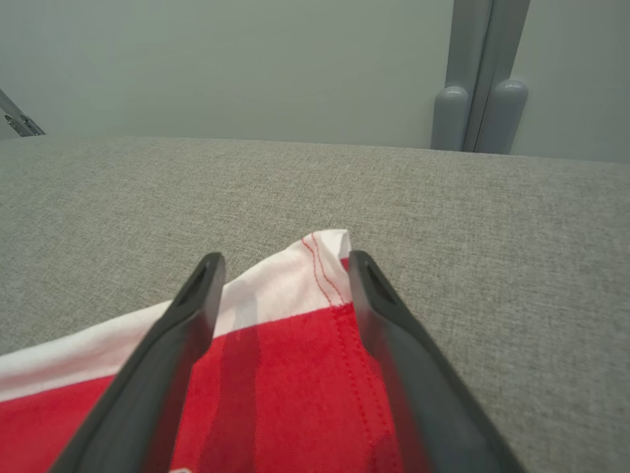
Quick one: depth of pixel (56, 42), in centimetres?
46.0
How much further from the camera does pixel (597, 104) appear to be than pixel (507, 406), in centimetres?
26.1
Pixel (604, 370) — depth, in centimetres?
9.7
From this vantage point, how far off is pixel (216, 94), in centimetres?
46.8
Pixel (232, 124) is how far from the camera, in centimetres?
50.6
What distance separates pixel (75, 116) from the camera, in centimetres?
60.0
